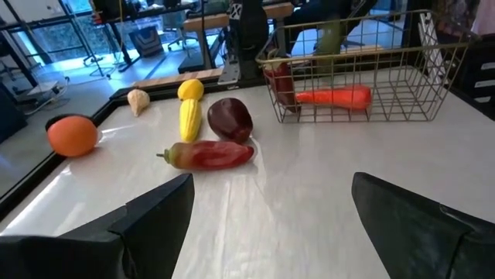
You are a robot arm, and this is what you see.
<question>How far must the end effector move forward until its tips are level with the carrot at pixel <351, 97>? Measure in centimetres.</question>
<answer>30.6 centimetres.</answer>
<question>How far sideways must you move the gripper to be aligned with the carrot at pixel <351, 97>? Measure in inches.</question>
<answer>Right 6.0 inches.</answer>
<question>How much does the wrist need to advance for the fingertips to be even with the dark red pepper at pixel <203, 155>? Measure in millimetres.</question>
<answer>236 millimetres.</answer>
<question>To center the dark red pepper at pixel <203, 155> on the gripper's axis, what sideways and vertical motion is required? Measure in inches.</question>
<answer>Left 3.1 inches and down 3.4 inches.</answer>
